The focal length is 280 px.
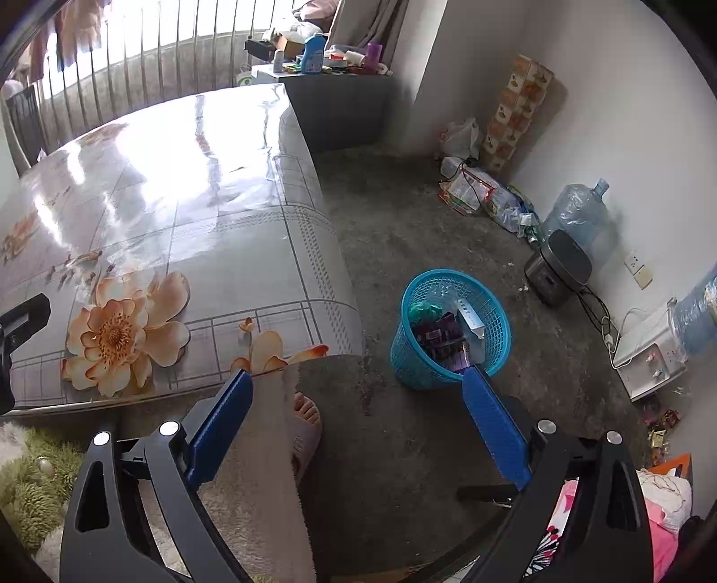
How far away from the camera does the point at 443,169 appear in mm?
1252

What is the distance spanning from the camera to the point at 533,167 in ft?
3.89

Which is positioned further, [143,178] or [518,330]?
[518,330]

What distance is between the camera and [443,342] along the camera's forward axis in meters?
0.58

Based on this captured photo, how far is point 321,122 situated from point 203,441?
1.27 m

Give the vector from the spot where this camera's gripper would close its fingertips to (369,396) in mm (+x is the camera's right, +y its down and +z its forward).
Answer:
(31, 206, 508)

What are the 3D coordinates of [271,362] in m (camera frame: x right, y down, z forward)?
(-0.052, 0.041, 0.161)

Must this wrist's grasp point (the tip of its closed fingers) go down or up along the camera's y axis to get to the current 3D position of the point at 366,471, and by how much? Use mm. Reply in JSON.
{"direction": "down", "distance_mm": 360}

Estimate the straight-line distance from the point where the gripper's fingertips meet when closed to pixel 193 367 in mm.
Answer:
105

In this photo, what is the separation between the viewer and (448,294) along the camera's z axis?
63.2 cm

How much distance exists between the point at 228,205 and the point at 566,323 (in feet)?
3.96

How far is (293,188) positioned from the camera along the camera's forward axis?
25.9 cm

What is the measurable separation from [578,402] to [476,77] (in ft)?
5.11

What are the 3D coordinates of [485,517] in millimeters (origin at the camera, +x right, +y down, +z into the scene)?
(337, 574, 483)

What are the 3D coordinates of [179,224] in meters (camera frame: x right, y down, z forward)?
(-0.158, -0.064, 0.205)

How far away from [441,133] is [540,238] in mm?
759

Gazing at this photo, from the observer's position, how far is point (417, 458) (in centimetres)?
56.7

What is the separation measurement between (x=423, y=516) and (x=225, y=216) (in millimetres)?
704

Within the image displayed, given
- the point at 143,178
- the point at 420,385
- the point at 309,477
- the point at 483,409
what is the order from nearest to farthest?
1. the point at 483,409
2. the point at 143,178
3. the point at 309,477
4. the point at 420,385

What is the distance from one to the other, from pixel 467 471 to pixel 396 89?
62.93 inches

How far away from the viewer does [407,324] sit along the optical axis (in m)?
0.51

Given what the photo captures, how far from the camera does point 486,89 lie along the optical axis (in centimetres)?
105.8

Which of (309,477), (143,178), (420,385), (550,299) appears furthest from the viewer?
(550,299)

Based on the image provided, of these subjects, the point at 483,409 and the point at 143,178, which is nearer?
the point at 483,409

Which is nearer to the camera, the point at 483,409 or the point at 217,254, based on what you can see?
the point at 483,409

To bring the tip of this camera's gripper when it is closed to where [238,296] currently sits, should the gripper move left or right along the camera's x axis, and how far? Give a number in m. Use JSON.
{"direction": "left", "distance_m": 0.083}

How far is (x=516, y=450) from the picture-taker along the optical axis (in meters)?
0.06
